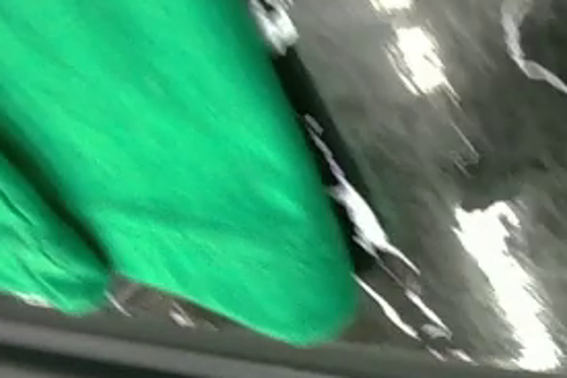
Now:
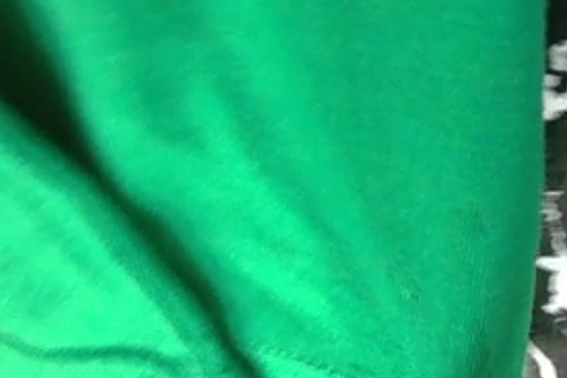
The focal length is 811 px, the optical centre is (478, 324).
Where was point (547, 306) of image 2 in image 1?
[364, 245]
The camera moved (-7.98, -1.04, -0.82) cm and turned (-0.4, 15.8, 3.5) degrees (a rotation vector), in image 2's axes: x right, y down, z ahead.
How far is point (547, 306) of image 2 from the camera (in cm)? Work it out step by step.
In image 1: (364, 245)
Lens distortion: small
Corrected for the turn = (364, 245) rotated by (0.4, -15.8, -3.5) degrees = (115, 247)
Parallax in x = 115 - 547 = -432 px
Pixels from centre = 115 - 478 = -363 px
Depth = (focal length * move right - pixels from centre * move ahead) / parallax = (811 * (-7.98) - (-363) * (-0.82)) / (-432) = (-6471.78 - 297.66) / (-432) = -6769.44 / (-432) = 15.7 cm
